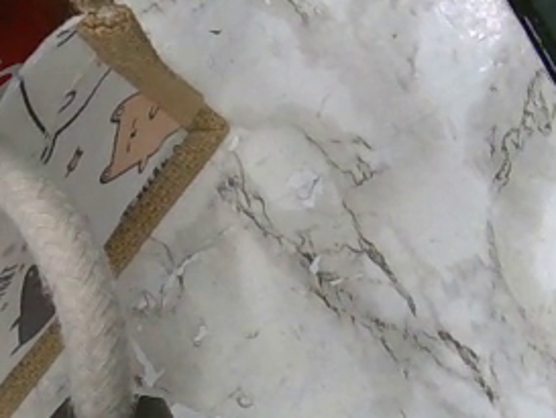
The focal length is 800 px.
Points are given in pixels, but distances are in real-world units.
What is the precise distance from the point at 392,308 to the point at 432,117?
6.9cm

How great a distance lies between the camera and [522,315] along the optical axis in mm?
289

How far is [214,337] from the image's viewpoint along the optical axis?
30.3 centimetres

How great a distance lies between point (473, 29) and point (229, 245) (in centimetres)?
11.3

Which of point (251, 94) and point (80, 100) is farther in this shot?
point (251, 94)

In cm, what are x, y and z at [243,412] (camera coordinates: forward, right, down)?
(30.0, -1.3, 7.7)

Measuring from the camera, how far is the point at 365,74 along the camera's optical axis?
30.3 centimetres

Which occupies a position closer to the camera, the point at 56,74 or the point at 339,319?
the point at 56,74

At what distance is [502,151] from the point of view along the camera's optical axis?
29.4 cm

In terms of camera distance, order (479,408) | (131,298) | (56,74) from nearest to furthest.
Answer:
(56,74)
(479,408)
(131,298)

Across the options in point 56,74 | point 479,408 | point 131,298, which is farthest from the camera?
point 131,298

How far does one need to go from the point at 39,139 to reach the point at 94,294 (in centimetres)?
8.0

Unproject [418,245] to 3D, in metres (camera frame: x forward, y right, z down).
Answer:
(0.296, 0.049, 0.014)

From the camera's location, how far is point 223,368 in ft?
0.991

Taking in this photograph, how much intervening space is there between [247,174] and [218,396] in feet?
0.279

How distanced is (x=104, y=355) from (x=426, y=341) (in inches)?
7.69

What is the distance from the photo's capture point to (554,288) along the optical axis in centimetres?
28.9

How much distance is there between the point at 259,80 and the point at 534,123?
0.096 metres

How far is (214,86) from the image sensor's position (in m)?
0.310

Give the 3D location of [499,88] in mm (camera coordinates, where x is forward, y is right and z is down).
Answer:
(296, 75, -40)

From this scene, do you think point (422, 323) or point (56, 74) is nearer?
point (56, 74)

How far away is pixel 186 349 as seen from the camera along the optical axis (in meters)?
0.304

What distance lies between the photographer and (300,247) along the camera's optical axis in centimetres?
30.1
